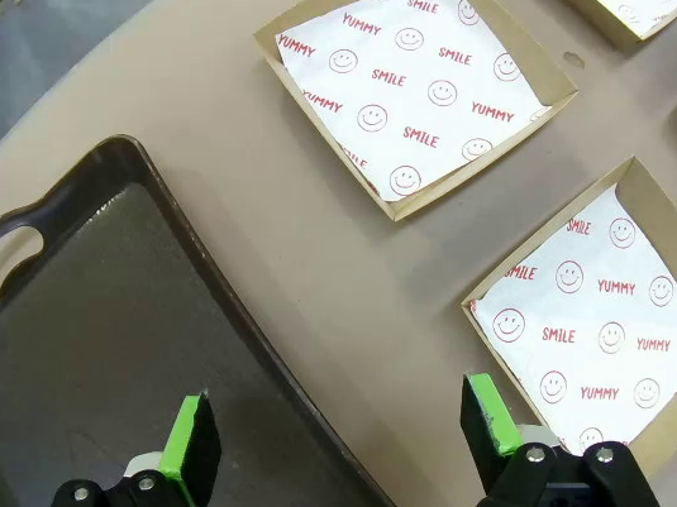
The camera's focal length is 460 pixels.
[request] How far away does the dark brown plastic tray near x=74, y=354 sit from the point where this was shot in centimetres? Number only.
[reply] 26.0
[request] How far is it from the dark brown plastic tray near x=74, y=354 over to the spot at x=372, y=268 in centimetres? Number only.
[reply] 19.9
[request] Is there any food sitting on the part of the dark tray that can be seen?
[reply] No, the visible part of the dark tray has no food on it.
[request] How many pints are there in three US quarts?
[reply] There are six pints in three US quarts.
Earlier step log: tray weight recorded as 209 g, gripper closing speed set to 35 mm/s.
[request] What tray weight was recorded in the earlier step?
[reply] The recorded tray weight was 209 g.
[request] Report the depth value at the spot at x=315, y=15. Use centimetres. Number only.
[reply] 26.8
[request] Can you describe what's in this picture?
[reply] A gripper with green-tipped fingers is above a beige surface holding a dark tray with a handle hole and cardboard boxes lined with white paper printed with red smiley faces and words.
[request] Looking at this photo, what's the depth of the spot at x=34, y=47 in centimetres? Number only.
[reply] 102.7
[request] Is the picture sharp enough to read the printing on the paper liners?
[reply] Yes, the image is clear enough to read the red words on the liners.
